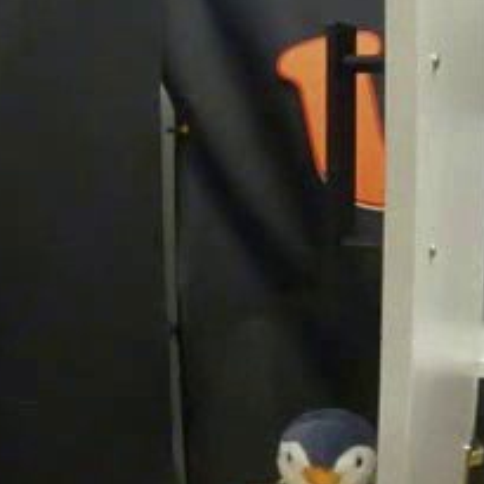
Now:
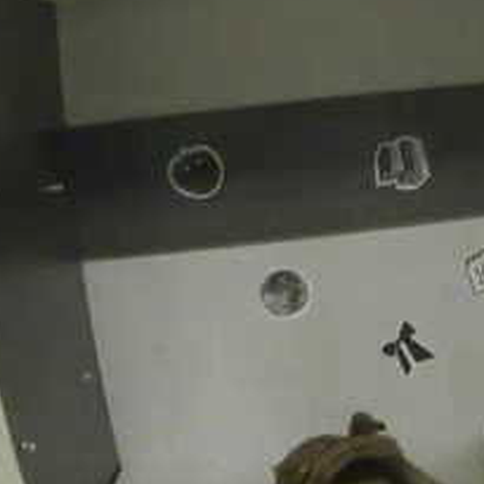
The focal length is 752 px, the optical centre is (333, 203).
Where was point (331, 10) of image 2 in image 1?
out of view
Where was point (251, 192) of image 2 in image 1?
out of view
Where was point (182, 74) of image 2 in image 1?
out of view
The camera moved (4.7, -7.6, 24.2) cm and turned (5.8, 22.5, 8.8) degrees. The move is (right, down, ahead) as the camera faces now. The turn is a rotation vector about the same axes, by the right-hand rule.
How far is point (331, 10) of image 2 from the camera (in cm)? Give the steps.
In image 1: out of view, so can't triangulate
Depth: about 59.6 cm
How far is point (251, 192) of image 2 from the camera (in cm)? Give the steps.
In image 1: out of view, so can't triangulate
Depth: about 59.4 cm
